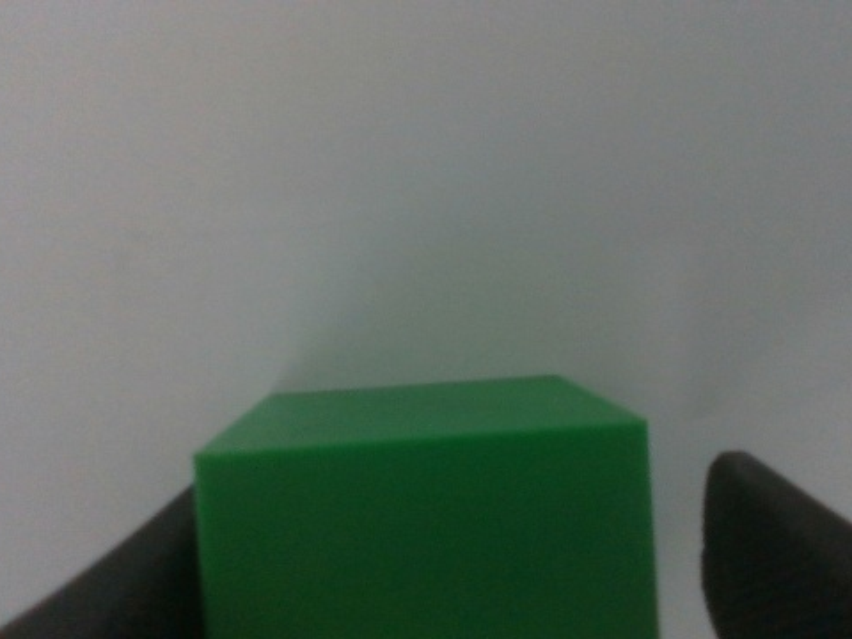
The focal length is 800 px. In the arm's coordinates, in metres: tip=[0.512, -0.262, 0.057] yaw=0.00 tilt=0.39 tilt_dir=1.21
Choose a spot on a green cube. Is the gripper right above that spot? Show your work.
Green cube: pixel (423, 515)
Spot straight below the gripper: (485, 529)
Offset right in the image ≈ -0.012 m
Offset up in the image ≈ 0.009 m
Image right, in the arm's axes = (cos(yaw), sin(yaw)) = (cos(0.00), sin(0.00)) = (1.000, 0.000)
Image up, in the arm's axes = (-sin(yaw), cos(yaw)) = (0.000, 1.000)
Move = offset right * image right + offset up * image up = -0.012 * (1.000, 0.000) + 0.009 * (0.000, 1.000) = (-0.012, 0.009) m
Goal = tip + move = (0.512, -0.262) + (-0.012, 0.009) = (0.500, -0.253) m
Length of the move = sqrt((-0.012)^2 + 0.009^2) = 0.015 m
Lined up (within 0.02 m)? 0.015 < 0.02, so yes
